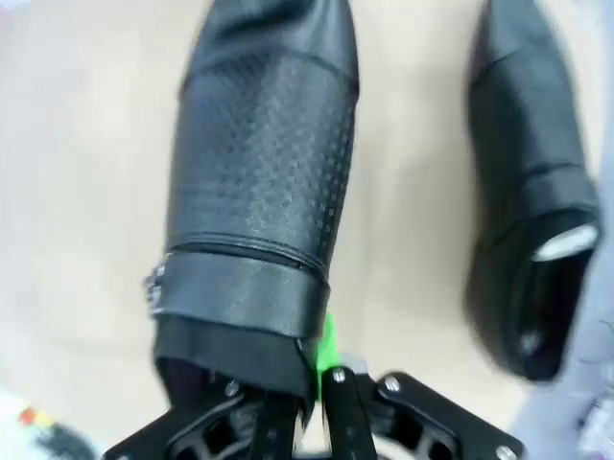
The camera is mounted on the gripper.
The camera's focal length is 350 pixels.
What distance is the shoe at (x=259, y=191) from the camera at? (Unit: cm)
About 12.0cm.

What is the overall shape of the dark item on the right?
Long and narrow, with an open end.

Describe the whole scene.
Two black shoes lie on a pale beige surface, with the left one close to the camera and held up near a dark gripper. The left shoe has a perforated texture and a strap, and a bit of bright green shows by the gripper. The background is bright and blurry, with some small colourful patches in the lower left corner.

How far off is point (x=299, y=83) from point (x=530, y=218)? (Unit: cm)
About 12.9cm.

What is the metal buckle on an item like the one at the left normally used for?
It is normally used to fasten or adjust a strap.

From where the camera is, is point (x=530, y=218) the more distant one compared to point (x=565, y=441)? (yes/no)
No.

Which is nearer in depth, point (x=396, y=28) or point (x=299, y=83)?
Point (x=299, y=83).

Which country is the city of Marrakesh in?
Marrakesh is in Morocco.

